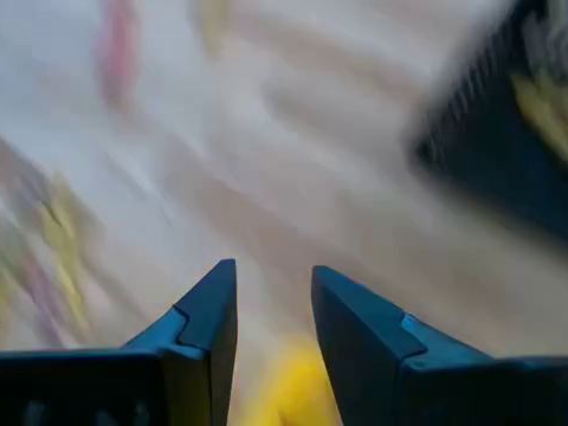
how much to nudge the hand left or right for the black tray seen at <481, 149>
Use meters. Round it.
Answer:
Right by 0.13 meters.
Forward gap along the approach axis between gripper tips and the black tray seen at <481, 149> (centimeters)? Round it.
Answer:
13 centimeters.
